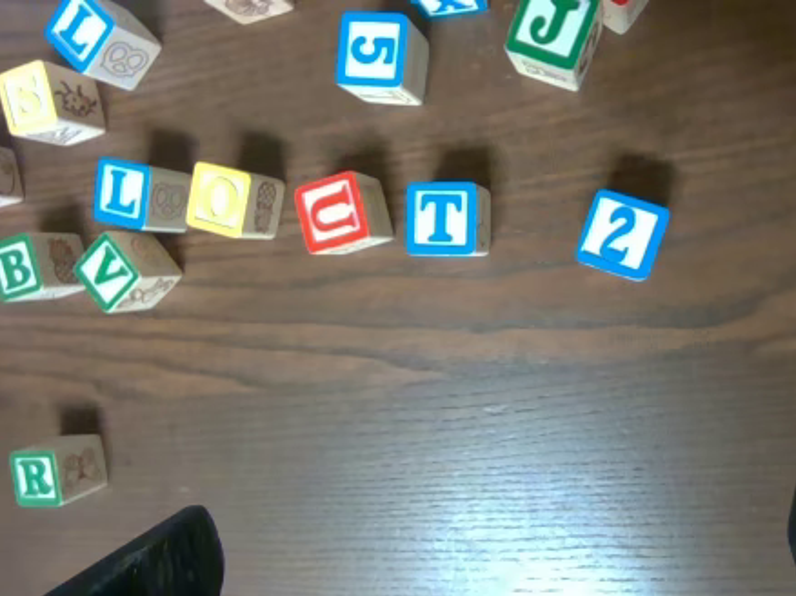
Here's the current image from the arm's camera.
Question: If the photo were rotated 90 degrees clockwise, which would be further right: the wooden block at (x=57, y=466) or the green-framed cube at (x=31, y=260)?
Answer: The green-framed cube.

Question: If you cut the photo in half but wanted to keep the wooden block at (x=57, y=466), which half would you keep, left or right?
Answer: Left.

